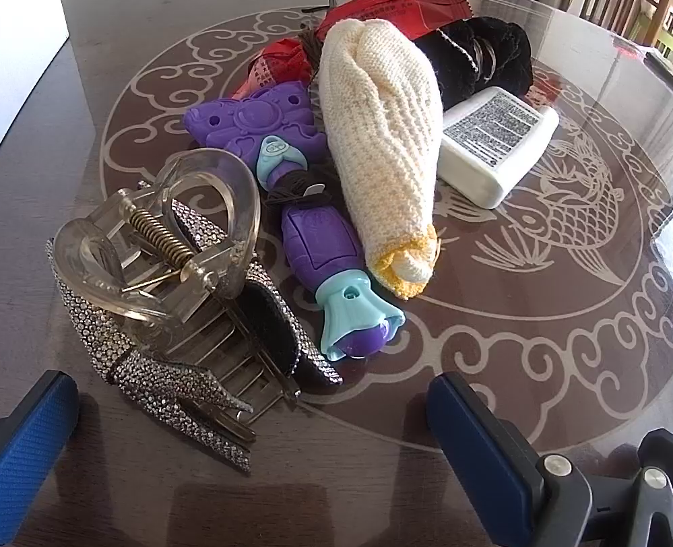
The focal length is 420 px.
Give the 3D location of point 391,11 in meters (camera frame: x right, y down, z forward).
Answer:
(0.027, -0.103, 0.142)

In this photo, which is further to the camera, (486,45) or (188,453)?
(486,45)

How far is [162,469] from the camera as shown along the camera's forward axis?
9.5 centimetres

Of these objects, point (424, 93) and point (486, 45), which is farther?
point (486, 45)

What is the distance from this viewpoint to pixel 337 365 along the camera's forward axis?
0.400 ft

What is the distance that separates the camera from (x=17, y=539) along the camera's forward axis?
0.235ft

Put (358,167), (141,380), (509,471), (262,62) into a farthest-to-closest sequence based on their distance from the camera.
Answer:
1. (262,62)
2. (358,167)
3. (141,380)
4. (509,471)

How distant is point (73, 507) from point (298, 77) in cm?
18.5

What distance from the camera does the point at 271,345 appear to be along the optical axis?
0.361 feet

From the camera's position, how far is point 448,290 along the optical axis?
14.4 cm

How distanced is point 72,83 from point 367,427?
23.4 centimetres

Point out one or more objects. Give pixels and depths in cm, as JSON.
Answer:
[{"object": "rhinestone-covered clip", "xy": [166, 389], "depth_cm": 9.6}, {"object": "cream knitted glove", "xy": [380, 147], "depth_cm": 11.6}, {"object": "black furry pouch", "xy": [482, 56], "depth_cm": 19.4}, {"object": "white printed bar", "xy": [495, 141], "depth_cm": 17.5}, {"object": "dark table", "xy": [326, 530], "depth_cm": 9.5}]

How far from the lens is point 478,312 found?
0.141 metres

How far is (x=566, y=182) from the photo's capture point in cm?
19.7

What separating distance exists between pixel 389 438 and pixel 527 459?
1.79 inches

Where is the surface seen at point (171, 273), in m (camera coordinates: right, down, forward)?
(-0.038, 0.000, 0.090)

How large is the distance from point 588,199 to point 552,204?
0.033m

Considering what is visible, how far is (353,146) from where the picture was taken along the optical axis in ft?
0.398
